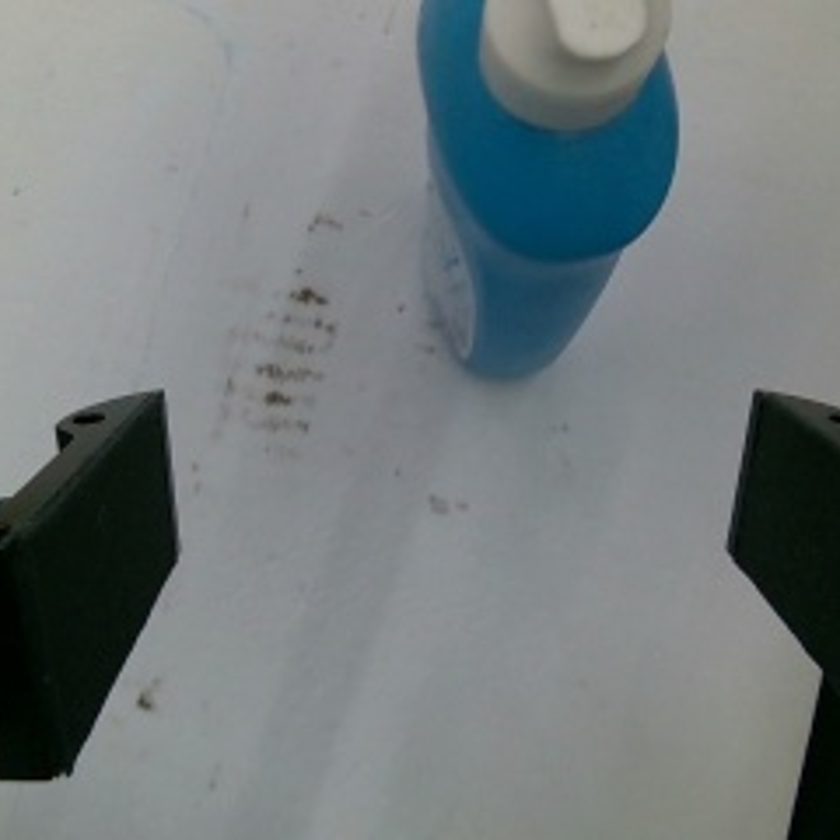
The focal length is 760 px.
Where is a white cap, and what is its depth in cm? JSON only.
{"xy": [572, 50], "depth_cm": 12.3}
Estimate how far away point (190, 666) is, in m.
0.31
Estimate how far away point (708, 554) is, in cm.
30.5
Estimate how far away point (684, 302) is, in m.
0.32
